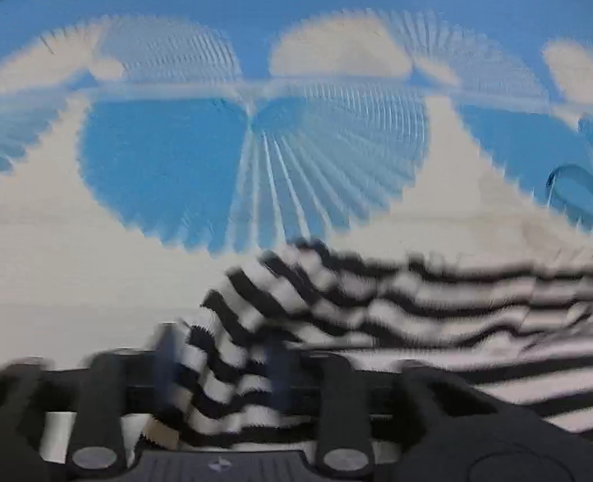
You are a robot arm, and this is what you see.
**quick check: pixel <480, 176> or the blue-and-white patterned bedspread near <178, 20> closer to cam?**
pixel <480, 176>

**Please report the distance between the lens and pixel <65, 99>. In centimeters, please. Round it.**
32 cm

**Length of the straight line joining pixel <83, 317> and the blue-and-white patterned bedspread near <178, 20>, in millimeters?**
342 mm

